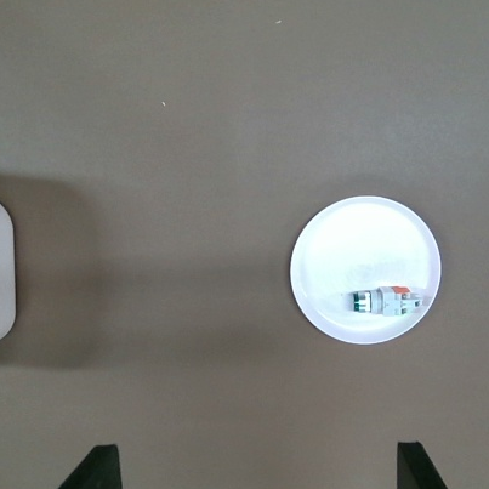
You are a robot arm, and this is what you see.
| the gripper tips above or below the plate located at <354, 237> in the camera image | below |
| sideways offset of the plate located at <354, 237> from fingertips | 0.09 m right |
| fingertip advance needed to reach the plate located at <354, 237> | 0.43 m |
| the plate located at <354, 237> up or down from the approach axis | up |
